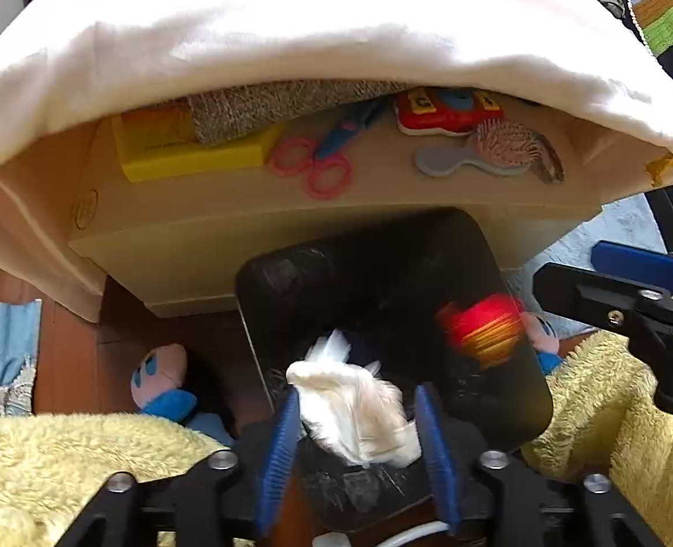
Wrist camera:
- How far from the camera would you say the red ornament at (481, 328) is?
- 0.238 m
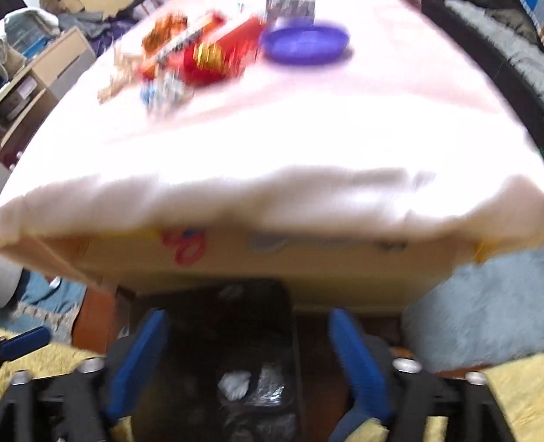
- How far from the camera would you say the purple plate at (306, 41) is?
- 0.202 m
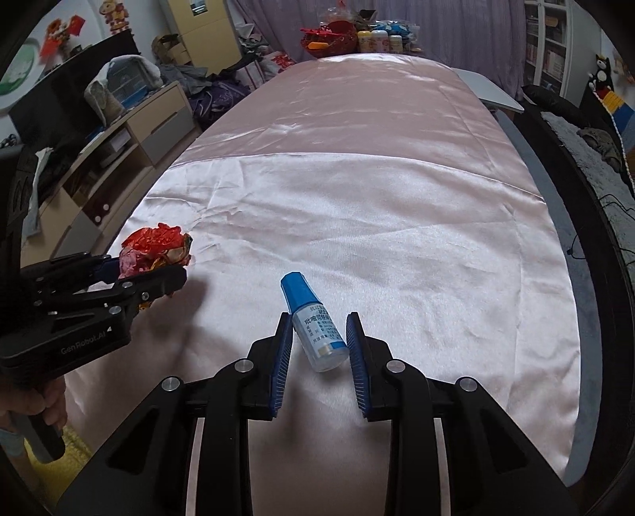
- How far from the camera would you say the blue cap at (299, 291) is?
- 0.130 m
